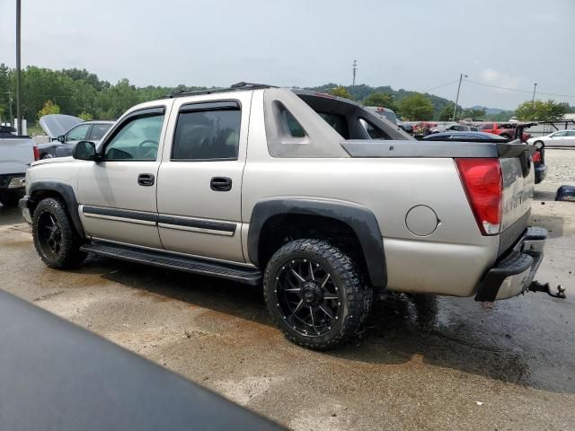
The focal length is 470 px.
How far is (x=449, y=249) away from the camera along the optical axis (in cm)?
271

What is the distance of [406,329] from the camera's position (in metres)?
3.64

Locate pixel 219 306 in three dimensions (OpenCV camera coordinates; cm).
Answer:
(-58, 79, 403)

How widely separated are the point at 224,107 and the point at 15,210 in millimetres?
6870

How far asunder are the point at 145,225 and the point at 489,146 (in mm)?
2777

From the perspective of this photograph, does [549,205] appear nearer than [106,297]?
No

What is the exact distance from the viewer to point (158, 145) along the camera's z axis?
400 cm

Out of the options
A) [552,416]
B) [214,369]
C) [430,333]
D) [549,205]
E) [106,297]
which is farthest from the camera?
[549,205]

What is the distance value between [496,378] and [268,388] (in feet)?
4.62

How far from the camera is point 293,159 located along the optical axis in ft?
10.7

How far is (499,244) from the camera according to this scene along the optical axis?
2732 millimetres

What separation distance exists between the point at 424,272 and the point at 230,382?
4.40 ft

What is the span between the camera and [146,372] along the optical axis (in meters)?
1.03

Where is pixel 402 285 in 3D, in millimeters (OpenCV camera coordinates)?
(721, 435, 2920)

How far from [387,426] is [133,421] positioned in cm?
183

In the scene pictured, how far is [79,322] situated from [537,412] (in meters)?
3.18

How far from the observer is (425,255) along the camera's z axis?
277 centimetres

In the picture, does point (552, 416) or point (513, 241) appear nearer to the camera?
point (552, 416)

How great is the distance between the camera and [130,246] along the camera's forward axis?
4320mm

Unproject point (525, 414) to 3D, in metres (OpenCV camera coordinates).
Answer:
(1.27, 1.07, 2.50)

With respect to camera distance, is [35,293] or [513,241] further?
[35,293]

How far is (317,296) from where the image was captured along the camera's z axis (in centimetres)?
314

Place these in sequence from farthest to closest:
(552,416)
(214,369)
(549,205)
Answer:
(549,205) → (214,369) → (552,416)
